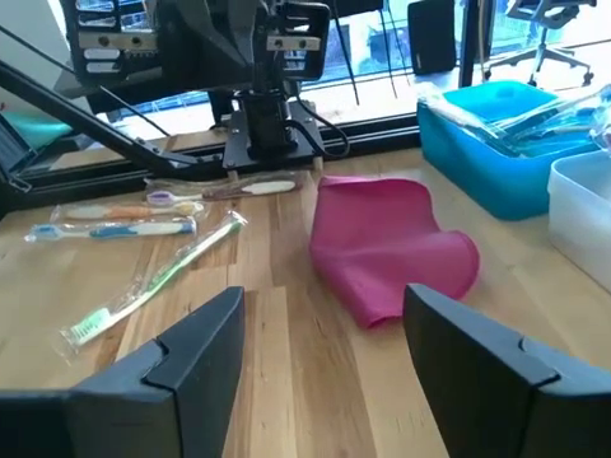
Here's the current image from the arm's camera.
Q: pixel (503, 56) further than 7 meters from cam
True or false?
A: false
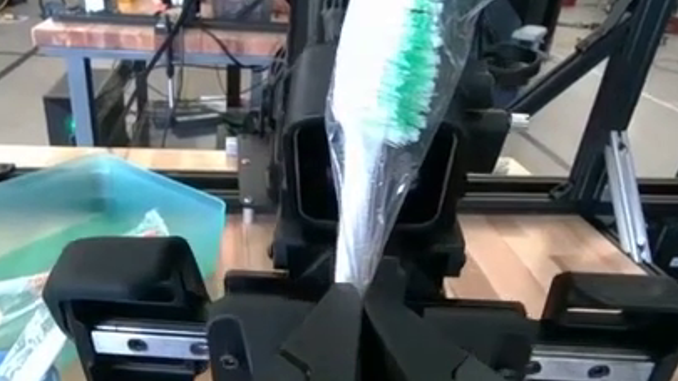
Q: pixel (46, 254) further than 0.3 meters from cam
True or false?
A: true
